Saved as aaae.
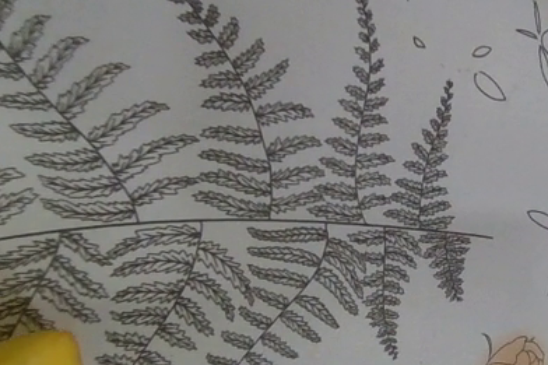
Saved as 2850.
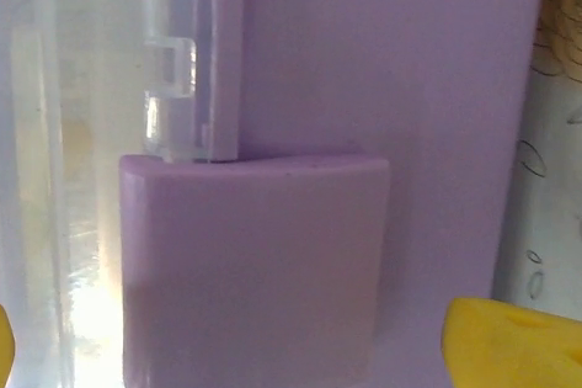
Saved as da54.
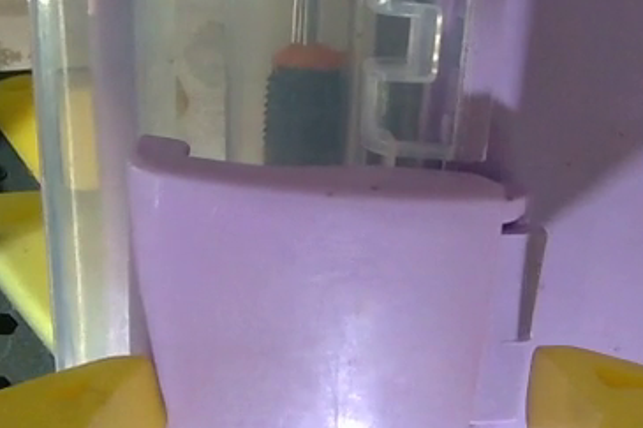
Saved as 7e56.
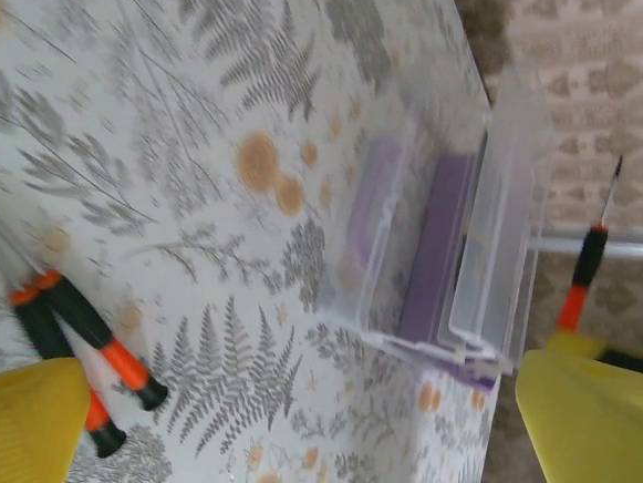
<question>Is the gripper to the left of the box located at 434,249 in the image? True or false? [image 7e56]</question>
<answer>true</answer>
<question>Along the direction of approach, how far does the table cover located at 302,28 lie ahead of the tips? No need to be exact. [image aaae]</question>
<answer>Looks like 4 cm.</answer>
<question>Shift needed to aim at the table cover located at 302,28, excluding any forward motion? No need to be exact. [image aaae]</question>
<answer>Move 1 cm left and 5 cm up to align with the table cover located at 302,28.</answer>
